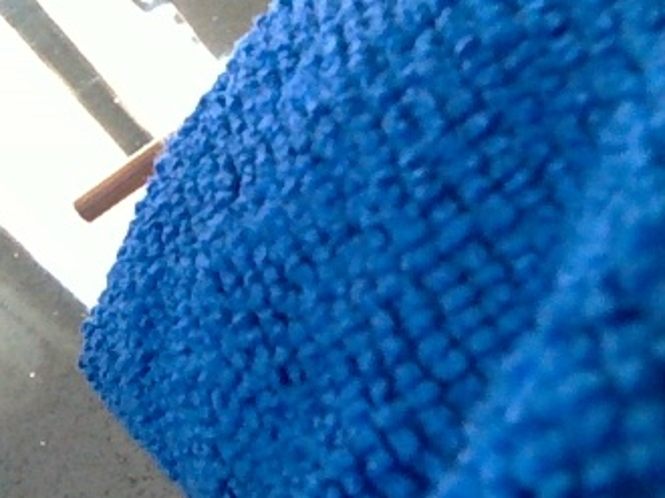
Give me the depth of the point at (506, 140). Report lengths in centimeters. 6.2 centimeters from the camera.
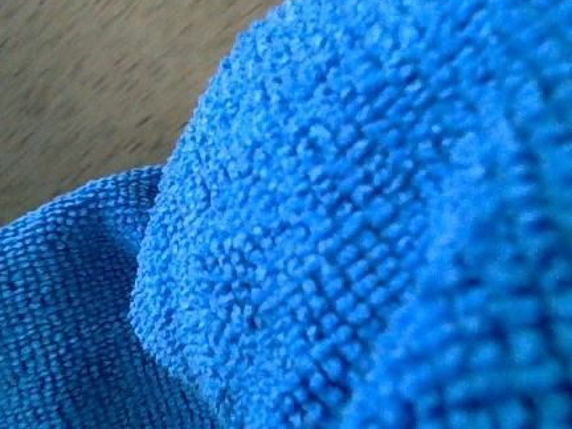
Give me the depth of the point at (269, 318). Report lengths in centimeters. 6.2 centimeters from the camera.
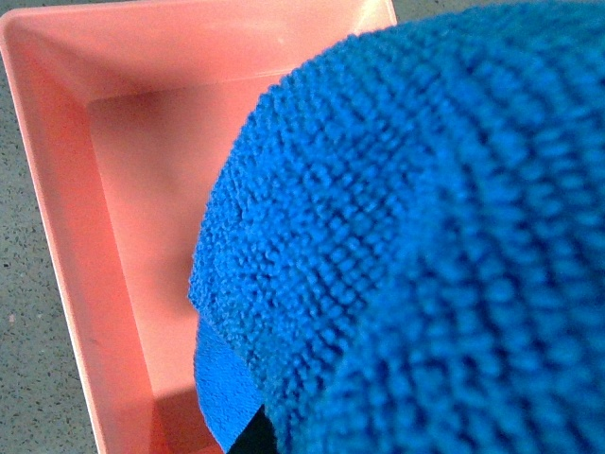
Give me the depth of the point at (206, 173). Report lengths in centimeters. 31.4 centimeters from the camera.
